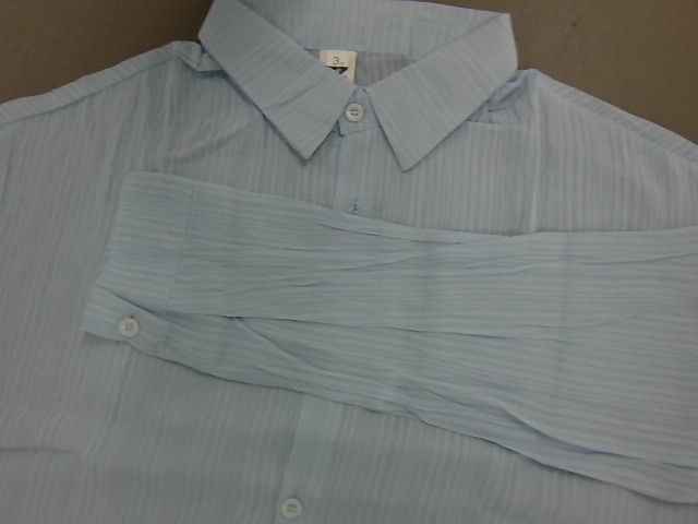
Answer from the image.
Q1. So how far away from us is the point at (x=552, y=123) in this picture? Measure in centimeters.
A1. 33.3

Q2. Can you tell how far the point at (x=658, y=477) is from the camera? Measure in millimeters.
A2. 292

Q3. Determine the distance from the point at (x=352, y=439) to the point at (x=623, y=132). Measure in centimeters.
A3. 26.2

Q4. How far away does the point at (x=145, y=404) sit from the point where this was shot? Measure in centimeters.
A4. 31.2

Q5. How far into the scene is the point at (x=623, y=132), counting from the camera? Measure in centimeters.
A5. 33.0

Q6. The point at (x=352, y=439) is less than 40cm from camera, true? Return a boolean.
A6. true

